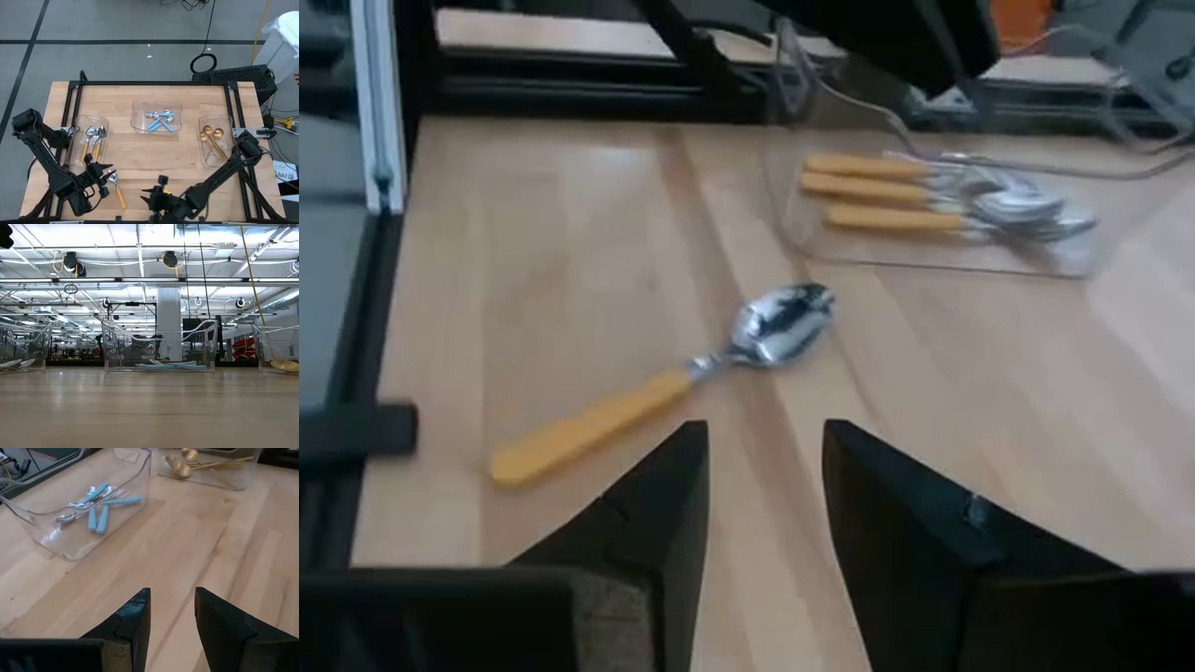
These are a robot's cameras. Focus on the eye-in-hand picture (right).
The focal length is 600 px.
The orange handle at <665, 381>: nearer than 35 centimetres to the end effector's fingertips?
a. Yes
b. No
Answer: a. Yes
